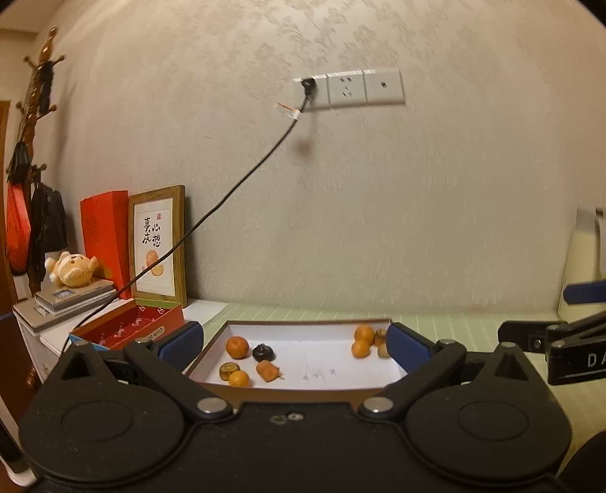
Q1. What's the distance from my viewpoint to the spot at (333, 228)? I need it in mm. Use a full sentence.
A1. The estimated depth of the spot at (333, 228) from the camera is 672 mm.

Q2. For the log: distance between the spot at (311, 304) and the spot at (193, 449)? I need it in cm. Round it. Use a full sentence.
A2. Going straight from the spot at (311, 304) to the spot at (193, 449) covers 70 cm.

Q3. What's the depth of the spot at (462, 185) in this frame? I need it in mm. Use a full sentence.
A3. From the viewpoint of this photo, the spot at (462, 185) is 550 mm away.

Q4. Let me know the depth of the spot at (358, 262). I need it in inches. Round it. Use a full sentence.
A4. Looking through the camera, the spot at (358, 262) is about 26 in away.

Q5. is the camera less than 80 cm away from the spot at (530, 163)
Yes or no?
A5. yes

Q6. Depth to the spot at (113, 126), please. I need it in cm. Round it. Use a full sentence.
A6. Relative to the camera, the spot at (113, 126) sits at a depth of 85 cm.

